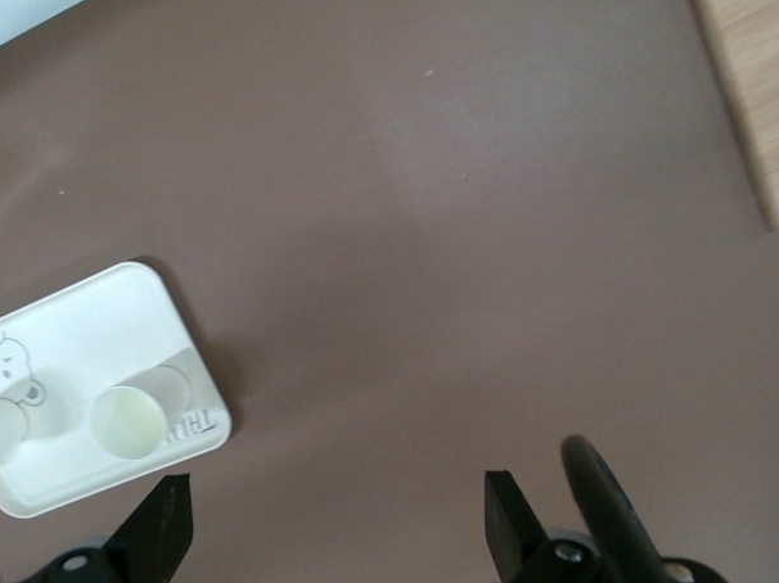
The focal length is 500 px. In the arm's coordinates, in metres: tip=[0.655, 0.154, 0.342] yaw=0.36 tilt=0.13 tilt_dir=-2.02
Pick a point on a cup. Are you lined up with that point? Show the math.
Cup: pixel (131, 417)
Where the gripper would land: (390, 287)
Offset right in the picture: about -0.241 m
Offset up in the picture: about -0.113 m
Picture right, in the arm's axes = (cos(yaw), sin(yaw)) = (cos(0.36), sin(0.36)) = (0.936, 0.352)
Picture up, in the arm's axes = (-sin(yaw), cos(yaw)) = (-0.352, 0.936)
Move = offset right * picture right + offset up * picture up = -0.241 * (0.936, 0.352) + (-0.113) * (-0.352, 0.936) = (-0.186, -0.191) m
Target = tip + move = (0.655, 0.154) + (-0.186, -0.191) = (0.469, -0.037) m
Distance to move = sqrt((-0.186)^2 + (-0.191)^2) = 0.267 m
Lined up (within 0.02 m)? 0.267 >= 0.02, so no
